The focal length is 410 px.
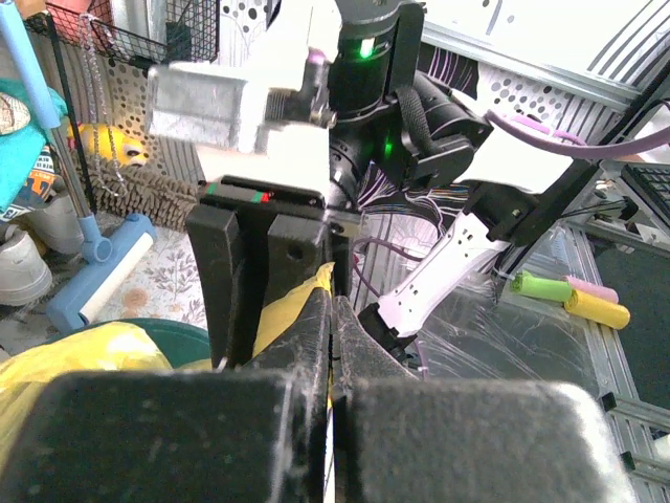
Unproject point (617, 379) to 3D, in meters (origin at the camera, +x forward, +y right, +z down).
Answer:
(0.832, 0.583, 0.251)

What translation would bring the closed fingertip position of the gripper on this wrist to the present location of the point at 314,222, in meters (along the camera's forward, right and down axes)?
(0.024, -0.007, -0.030)

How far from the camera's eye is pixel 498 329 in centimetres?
83.7

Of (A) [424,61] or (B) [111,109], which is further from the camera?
(B) [111,109]

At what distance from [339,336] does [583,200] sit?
2.599 ft

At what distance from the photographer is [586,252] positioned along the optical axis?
3.670 ft

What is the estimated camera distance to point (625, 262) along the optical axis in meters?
1.163

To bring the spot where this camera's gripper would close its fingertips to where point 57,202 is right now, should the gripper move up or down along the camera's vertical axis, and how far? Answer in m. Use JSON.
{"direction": "up", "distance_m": 0.097}

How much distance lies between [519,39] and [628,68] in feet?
0.533

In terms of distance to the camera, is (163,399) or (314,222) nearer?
(163,399)

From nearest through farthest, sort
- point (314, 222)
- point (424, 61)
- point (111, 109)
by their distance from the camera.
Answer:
point (314, 222), point (424, 61), point (111, 109)

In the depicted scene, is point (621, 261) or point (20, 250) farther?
point (621, 261)

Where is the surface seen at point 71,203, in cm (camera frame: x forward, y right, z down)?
(60.4, -39.4, -8.1)

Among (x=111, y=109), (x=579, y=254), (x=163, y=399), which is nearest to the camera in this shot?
(x=163, y=399)

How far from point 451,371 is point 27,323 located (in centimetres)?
70.1

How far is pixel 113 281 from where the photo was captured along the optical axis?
2.183 feet

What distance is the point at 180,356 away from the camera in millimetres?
370

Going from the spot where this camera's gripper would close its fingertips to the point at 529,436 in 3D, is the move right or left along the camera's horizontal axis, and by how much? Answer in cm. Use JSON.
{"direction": "right", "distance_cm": 1.7}

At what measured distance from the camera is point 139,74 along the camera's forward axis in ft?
2.572

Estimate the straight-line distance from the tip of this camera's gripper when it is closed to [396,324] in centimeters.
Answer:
49.2

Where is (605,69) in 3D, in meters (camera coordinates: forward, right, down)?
(0.594, 0.400, -0.278)

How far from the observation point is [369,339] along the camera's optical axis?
0.331 ft

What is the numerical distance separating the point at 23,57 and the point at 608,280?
1.274 metres

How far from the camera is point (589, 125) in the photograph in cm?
65.5

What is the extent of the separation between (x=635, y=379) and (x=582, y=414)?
104.5 centimetres

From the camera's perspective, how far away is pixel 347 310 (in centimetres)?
12.3

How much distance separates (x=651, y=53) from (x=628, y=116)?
0.293 feet
